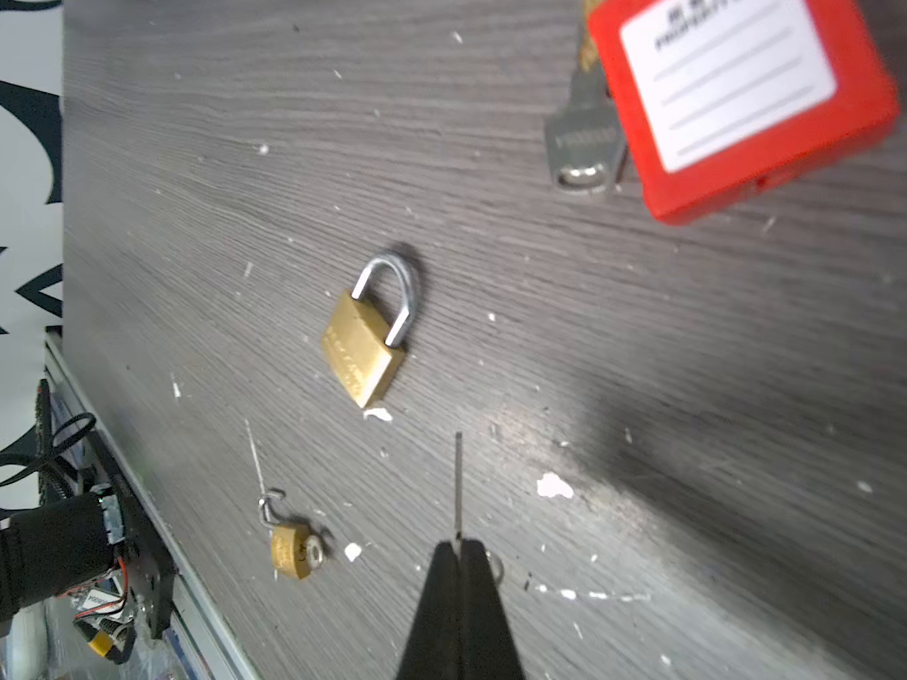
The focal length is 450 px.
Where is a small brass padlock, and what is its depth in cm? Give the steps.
Location: (362, 341)
Opposite edges: (345, 387), (402, 258)
Apparent size = √((402 - 345)² + (387 - 258)²) = 141 px
Actual size ≈ 5.1 cm
Depth = focal length · actual size / apparent size = 450 · 5.1 / 141 = 16.3 cm
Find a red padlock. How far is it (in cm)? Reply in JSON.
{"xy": [751, 87], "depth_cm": 7.8}
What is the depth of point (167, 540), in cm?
32.0
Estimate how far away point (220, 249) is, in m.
0.251
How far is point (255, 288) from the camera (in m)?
0.229
